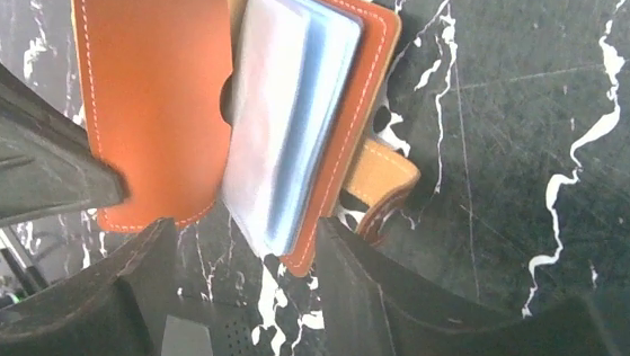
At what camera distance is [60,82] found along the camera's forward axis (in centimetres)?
35.6

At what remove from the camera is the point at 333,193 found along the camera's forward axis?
0.587 ft

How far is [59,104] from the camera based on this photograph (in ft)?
1.20

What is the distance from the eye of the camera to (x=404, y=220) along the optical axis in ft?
0.58

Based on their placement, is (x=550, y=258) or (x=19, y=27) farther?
(x=19, y=27)

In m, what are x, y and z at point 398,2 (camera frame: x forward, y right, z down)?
(0.164, 0.027, -0.058)

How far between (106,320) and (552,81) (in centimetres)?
12.7

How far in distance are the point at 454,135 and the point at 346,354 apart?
0.279 feet

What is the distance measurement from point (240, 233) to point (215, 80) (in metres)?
0.09

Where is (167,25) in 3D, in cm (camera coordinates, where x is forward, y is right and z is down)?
(15.8, -5.0, -5.1)

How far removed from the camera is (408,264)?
0.588 ft

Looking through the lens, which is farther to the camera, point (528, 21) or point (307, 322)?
point (307, 322)

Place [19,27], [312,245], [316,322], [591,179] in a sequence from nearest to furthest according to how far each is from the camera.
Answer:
[591,179], [312,245], [316,322], [19,27]

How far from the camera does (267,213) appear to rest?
7.58 inches

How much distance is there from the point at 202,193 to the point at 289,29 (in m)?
0.08

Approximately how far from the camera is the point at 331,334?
0.12 m

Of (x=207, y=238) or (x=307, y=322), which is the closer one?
(x=307, y=322)

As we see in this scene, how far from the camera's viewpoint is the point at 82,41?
0.481 feet

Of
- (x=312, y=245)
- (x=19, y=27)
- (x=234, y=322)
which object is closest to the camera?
(x=312, y=245)

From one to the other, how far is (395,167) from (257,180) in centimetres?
5.6

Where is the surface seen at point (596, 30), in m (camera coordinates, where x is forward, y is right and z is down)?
(0.131, 0.070, -0.037)

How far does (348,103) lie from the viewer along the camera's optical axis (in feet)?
0.54

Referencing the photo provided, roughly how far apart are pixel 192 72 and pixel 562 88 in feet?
0.38
